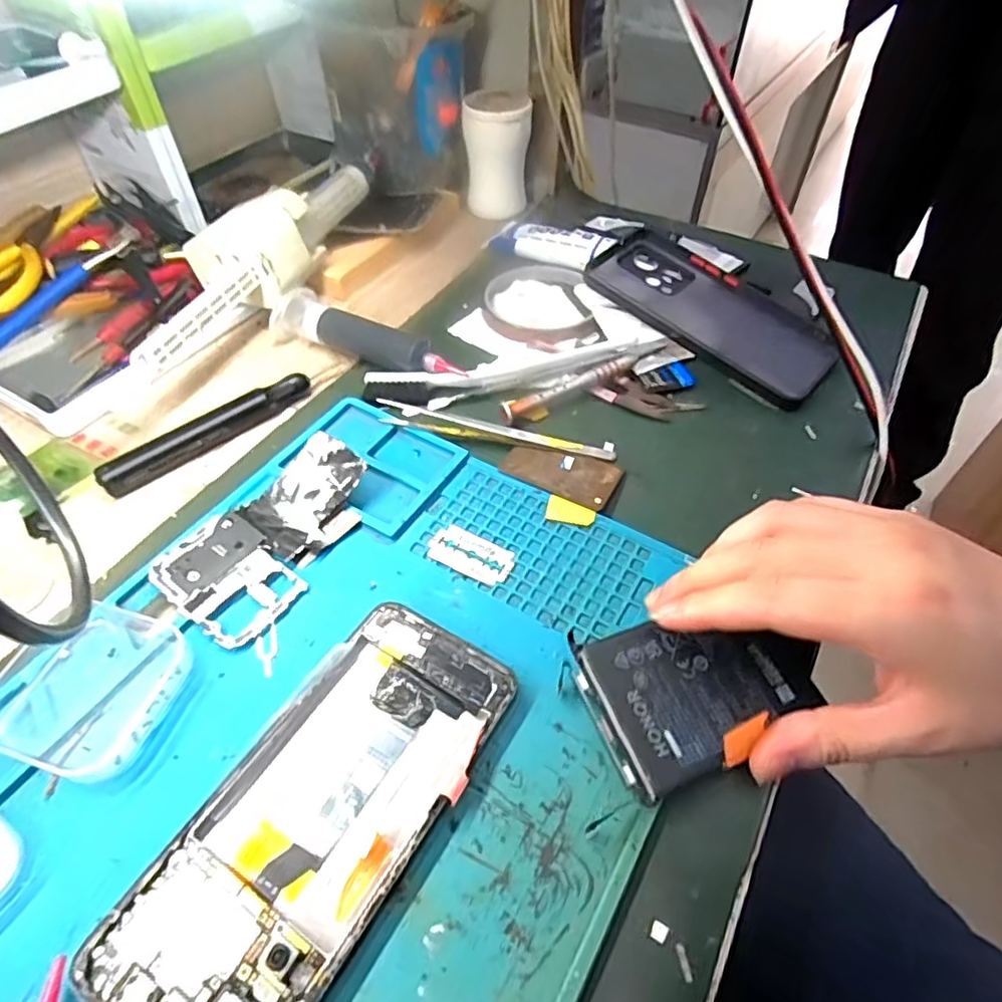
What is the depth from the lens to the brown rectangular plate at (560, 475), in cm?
33.6
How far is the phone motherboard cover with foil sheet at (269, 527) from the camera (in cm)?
29.9
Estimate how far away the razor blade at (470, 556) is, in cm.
30.1
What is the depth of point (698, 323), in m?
0.407
